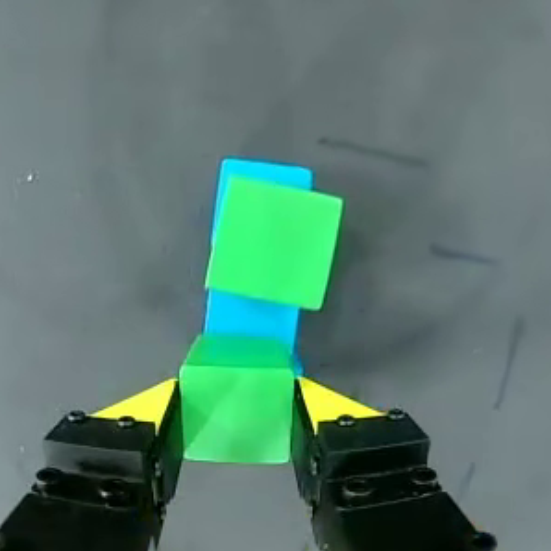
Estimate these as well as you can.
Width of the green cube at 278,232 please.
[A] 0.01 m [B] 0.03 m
B
